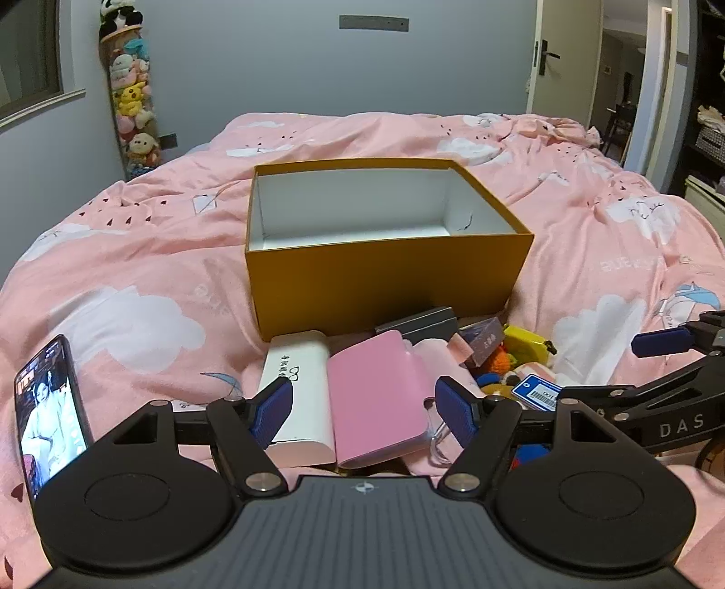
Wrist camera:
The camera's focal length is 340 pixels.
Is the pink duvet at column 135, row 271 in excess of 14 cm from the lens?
Yes.
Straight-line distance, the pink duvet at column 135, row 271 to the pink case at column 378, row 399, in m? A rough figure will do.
Around 0.26 m.
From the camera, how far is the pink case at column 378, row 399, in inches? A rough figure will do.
Around 9 in.
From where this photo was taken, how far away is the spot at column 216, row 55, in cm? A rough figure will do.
Around 122 cm.
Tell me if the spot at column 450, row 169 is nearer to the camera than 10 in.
No.
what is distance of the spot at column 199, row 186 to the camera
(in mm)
Around 530 mm.
